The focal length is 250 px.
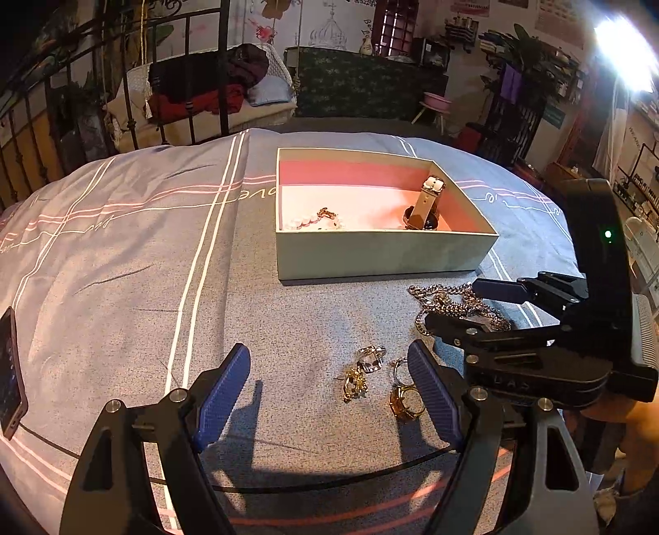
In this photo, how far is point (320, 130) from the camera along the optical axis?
1.83 m

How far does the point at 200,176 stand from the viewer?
31.2 cm

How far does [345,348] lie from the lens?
0.531 ft

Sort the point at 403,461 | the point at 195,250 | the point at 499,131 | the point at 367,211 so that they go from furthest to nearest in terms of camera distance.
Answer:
1. the point at 499,131
2. the point at 367,211
3. the point at 195,250
4. the point at 403,461

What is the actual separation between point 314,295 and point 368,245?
0.06 meters

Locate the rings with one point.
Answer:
(396, 403)

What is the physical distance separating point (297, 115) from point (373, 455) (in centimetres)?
254.0

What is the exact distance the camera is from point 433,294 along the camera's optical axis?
20.2cm

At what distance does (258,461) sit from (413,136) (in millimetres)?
2575

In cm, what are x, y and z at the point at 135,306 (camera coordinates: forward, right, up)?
(16.7, -16.5, -2.5)

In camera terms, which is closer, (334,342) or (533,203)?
(334,342)

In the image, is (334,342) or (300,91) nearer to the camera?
(334,342)

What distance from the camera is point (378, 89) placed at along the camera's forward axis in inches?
80.63

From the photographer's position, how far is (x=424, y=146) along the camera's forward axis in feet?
1.43

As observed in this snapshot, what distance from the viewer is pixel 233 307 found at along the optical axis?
0.18m

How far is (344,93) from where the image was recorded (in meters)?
1.99

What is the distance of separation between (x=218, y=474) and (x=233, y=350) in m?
0.08

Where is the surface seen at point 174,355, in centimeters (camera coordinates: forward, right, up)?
(14.6, -10.8, -5.4)
